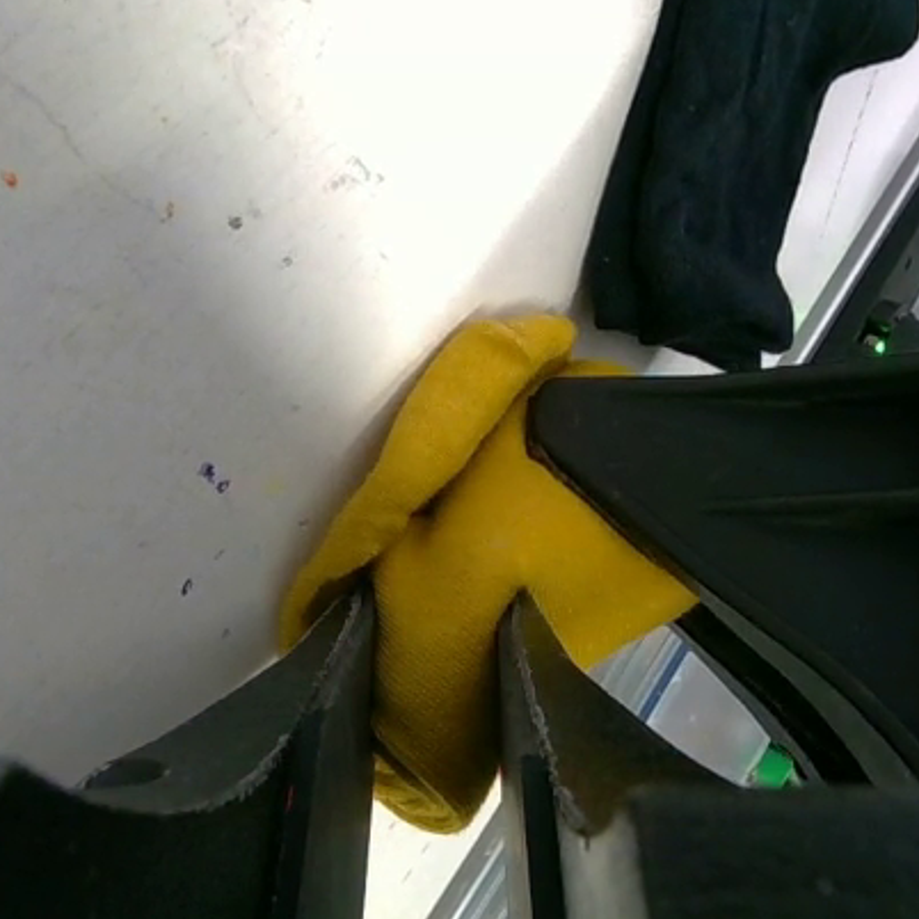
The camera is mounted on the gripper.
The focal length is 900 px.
Input: Relative to the black sock at (762,24), is the gripper positioned on the left or the right in this image?
[A] right [B] left
Output: B
Input: Along the horizontal axis of the image, is the black sock at (762,24) left or right of the partly mustard-yellow sock at (458,517)?
[A] right [B] left
Output: A
Input: To head to the black sock at (762,24), should the partly mustard-yellow sock at (458,517) move down or up in the image?
[A] up [B] down
Output: A
